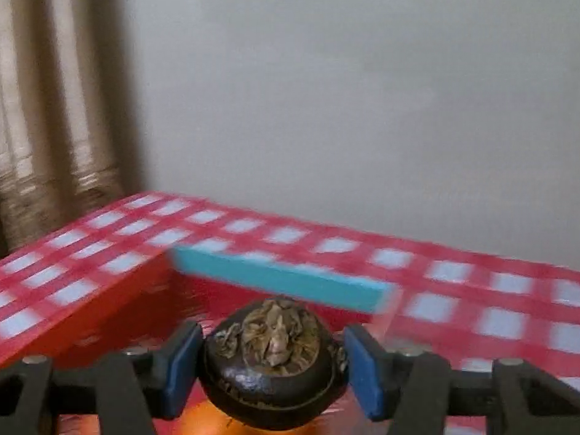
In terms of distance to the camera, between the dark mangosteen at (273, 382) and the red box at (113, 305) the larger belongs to the red box.
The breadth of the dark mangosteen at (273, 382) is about 3.6 cm.
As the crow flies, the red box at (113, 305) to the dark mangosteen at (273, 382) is 19.4 cm.
